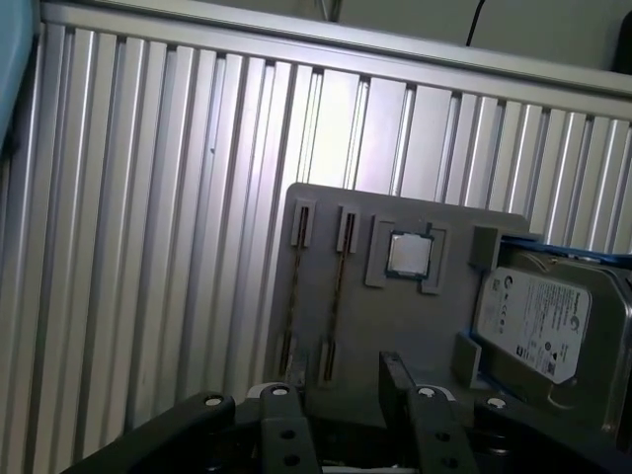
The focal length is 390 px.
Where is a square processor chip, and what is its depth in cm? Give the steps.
Pixel: (407, 253)
Edge pixels: (389, 252), (430, 257)
Apparent size = √((430 − 389)² + (257 − 252)²) = 41 px
True size ≈ 3.4 cm
Depth = focal length × true size / apparent size = 390 × 3.4 / 41 = 32.3 cm
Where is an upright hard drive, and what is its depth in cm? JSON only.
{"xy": [538, 316], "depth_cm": 24.9}
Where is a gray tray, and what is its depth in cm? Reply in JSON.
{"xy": [395, 327], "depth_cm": 33.0}
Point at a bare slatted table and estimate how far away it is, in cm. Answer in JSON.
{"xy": [149, 248], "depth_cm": 32.4}
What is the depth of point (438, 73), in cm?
32.3
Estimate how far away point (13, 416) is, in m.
0.331
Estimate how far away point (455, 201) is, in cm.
33.1
